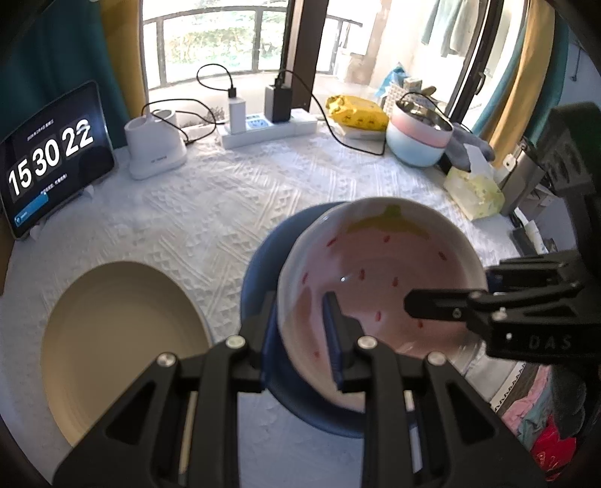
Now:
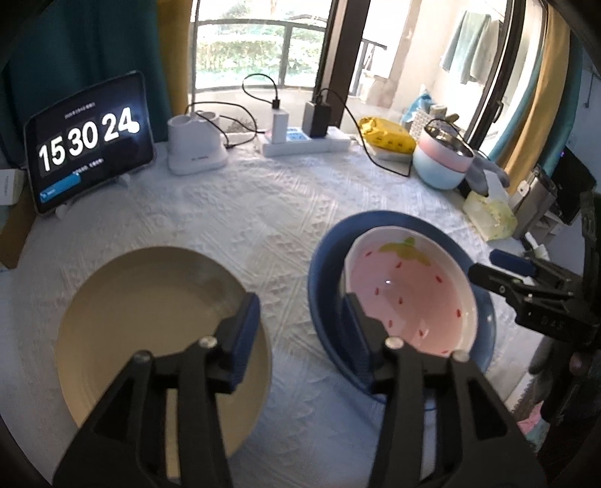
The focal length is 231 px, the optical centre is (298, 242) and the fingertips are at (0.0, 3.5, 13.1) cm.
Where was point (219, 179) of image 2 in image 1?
[177, 179]
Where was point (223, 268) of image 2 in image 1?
[170, 279]
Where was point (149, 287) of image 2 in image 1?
[113, 303]
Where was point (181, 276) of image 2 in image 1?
[141, 289]
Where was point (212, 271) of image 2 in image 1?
[164, 283]
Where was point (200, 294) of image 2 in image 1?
[157, 306]
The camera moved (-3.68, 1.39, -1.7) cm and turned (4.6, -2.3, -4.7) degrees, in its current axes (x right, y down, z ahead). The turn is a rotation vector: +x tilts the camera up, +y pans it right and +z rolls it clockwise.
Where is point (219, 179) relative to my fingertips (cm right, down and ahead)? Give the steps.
In image 1: (177, 179)
Lens distortion: too large to triangulate
Depth ≈ 32.4 cm
Right of the camera ≈ -11.8 cm
Down from the camera ≈ -9.5 cm
Offset = (right, down, depth) - fingertips = (-11.8, -9.5, 32.4) - (0.0, 3.5, 13.1) = (-11.8, -13.0, 19.3) cm
If I closed now, would that point be between the fingertips? no
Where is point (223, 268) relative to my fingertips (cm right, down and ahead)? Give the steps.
In image 1: (170, 279)
Lens distortion: too large to triangulate
Depth ≈ 18.3 cm
Right of the camera ≈ -6.2 cm
Down from the camera ≈ 2.1 cm
Offset = (right, down, depth) - fingertips = (-6.2, 2.1, 18.3) - (0.0, 3.5, 13.1) = (-6.2, -1.4, 5.2) cm
If I closed now, would that point be between the fingertips? no
